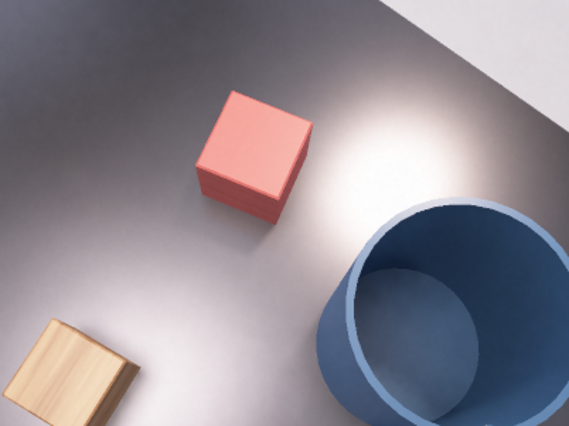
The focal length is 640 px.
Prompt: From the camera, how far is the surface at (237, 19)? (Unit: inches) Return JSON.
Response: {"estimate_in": 15.5}

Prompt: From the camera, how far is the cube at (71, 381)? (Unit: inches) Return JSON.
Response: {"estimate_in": 11.2}

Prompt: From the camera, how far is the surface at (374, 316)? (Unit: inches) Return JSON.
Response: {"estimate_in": 13.3}

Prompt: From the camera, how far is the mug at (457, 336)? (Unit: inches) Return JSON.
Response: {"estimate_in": 13.3}

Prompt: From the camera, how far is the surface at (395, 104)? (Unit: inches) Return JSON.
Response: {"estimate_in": 15.0}

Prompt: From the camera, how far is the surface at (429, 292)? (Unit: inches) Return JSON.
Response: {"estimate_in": 13.5}

